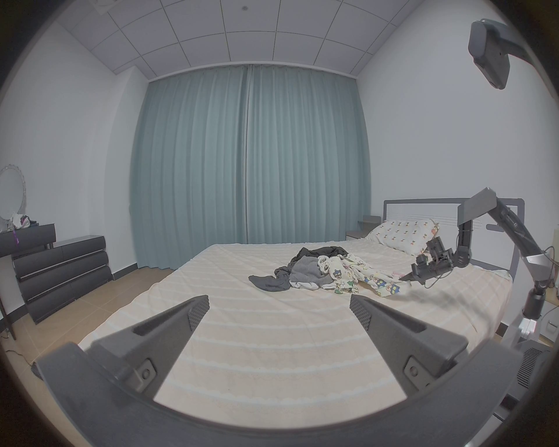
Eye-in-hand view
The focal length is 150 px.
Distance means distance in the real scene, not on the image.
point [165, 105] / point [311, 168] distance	7 ft
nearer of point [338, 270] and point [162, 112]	point [338, 270]
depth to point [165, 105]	5 ft
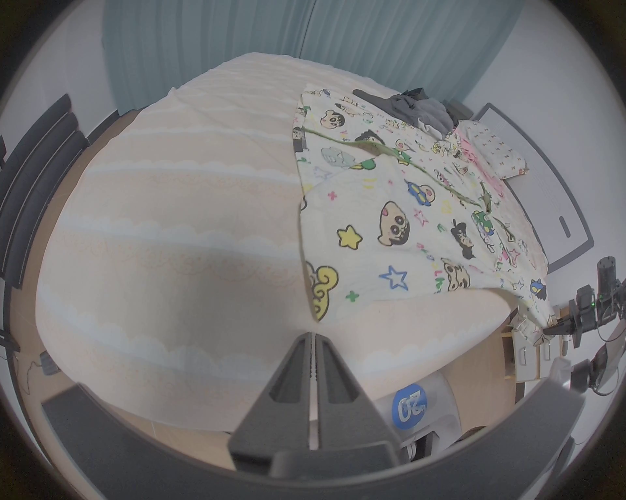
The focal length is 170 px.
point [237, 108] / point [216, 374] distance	1 ft
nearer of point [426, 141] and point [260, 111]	point [260, 111]
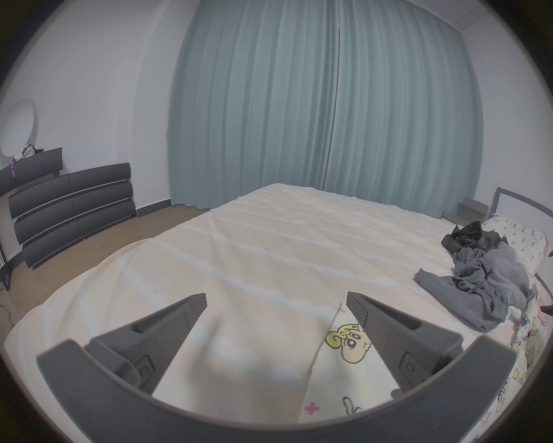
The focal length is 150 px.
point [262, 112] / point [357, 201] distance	3 ft
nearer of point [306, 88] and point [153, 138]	point [306, 88]
